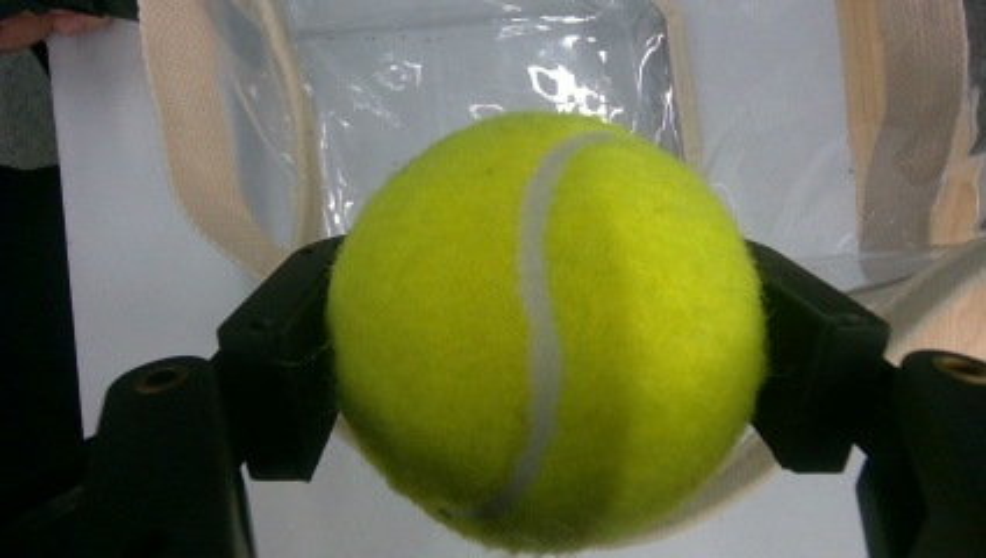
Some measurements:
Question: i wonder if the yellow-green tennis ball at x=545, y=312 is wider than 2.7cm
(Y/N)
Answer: Y

